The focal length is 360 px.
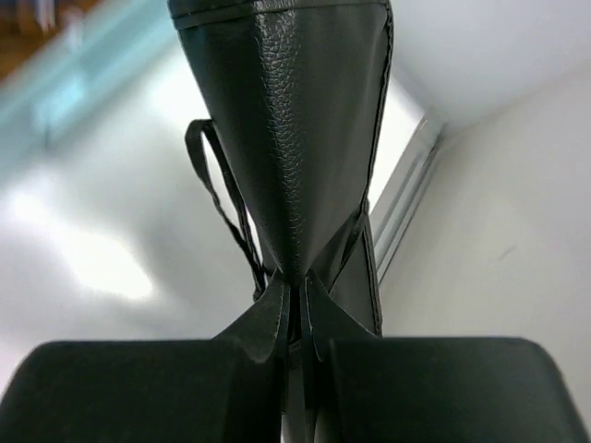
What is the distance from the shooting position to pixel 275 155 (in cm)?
10.6

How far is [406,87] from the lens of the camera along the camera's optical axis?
543mm

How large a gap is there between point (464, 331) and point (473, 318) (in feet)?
0.050

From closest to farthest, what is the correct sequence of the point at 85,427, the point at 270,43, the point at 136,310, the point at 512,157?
the point at 85,427 < the point at 270,43 < the point at 136,310 < the point at 512,157

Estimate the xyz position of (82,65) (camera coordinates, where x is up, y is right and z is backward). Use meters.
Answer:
(0.111, -0.152, -0.249)

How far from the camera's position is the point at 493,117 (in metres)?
0.555

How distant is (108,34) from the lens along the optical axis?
25.2 centimetres

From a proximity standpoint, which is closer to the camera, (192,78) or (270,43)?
(270,43)

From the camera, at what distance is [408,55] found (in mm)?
551

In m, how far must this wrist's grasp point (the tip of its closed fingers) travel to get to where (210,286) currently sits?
0.230

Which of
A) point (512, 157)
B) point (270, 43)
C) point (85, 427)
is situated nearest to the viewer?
point (85, 427)

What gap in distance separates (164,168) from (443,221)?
0.352m

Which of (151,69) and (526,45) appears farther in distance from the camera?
(526,45)

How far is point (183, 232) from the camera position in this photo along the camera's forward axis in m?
0.355

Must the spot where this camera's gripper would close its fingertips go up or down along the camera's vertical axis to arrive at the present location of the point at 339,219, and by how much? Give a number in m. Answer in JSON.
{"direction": "up", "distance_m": 0.024}

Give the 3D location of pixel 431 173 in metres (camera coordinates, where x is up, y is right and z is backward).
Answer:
(0.080, 0.197, -0.553)

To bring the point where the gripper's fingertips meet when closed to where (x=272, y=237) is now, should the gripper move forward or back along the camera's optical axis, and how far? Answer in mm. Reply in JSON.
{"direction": "back", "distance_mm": 31}

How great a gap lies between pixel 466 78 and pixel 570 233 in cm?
31.6

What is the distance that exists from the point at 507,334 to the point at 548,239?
0.100 meters

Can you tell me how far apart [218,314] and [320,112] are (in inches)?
11.35

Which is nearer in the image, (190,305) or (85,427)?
(85,427)

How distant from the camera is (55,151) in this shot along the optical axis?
1.036 feet

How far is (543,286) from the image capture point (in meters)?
0.307

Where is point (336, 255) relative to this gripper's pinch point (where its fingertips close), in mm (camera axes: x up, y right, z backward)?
(9, 17, -6)

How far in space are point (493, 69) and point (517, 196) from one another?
0.219 meters

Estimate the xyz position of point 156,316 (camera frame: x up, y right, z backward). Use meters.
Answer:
(-0.082, -0.133, -0.331)

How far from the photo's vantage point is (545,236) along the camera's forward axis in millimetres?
339
